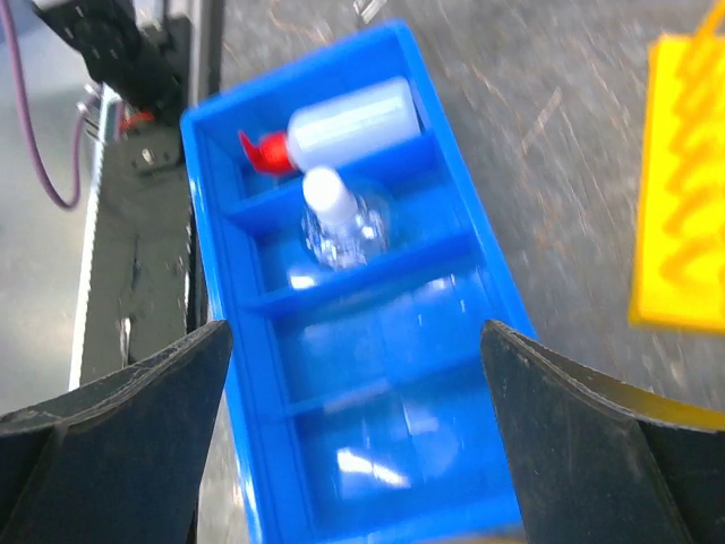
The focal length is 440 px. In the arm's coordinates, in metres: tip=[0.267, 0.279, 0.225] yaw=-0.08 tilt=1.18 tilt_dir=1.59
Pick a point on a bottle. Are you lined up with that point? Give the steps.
Bottle: pixel (331, 133)
Where the gripper would land if it went straight down: (419, 378)
Gap right in the picture ≈ -0.057 m
Gap up in the picture ≈ 0.191 m
Picture right, in the arm's axes = (cos(yaw), sin(yaw)) = (cos(-0.08), sin(-0.08)) = (0.997, -0.080)
Picture up, in the arm's axes = (-sin(yaw), cos(yaw)) = (0.080, 0.997)
Move = gap right × picture right + gap up × picture up = -0.057 × (0.997, -0.080) + 0.191 × (0.080, 0.997) = (-0.042, 0.195) m
Target = tip + move = (0.267, 0.279) + (-0.042, 0.195) = (0.225, 0.474) m
Distance to move = √((-0.042)² + 0.195²) = 0.199 m
Lined up (within 0.02 m)? 0.199 ≥ 0.02, so no
